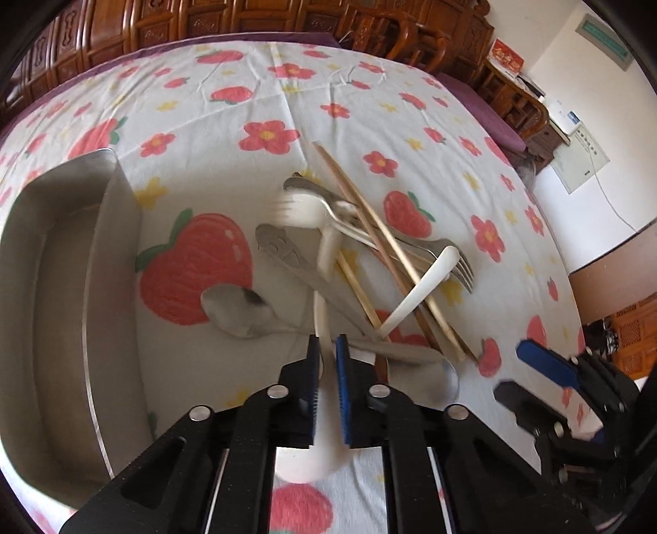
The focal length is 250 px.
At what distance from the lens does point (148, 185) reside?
0.154 m

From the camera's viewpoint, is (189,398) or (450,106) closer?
(189,398)

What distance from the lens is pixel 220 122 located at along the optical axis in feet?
0.644

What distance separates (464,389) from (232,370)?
163 millimetres

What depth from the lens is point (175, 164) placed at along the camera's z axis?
167mm

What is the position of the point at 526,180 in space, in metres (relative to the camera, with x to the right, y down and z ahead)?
(1.286, -0.646, 1.169)

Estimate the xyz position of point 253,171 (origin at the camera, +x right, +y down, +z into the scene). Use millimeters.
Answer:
(-59, -85, 181)

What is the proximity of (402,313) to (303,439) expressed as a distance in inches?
3.86

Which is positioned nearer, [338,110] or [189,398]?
[189,398]

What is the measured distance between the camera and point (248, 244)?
0.158 metres

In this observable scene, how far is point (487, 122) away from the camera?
2.129 feet

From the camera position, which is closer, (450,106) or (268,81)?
(268,81)

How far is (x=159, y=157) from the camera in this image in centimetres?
16.6

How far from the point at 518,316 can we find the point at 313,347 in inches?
8.78

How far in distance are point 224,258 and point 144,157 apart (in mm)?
138

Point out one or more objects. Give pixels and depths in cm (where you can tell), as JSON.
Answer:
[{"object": "strawberry tablecloth", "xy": [370, 103], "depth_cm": 27.3}, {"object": "big white ladle", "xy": [318, 316], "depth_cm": 14.5}, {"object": "steel tray", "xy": [62, 288]}, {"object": "steel spoon", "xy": [240, 312], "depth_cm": 13.8}, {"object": "white plastic fork", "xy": [304, 212], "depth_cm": 16.9}]

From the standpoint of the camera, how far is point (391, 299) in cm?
17.0

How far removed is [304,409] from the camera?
73mm
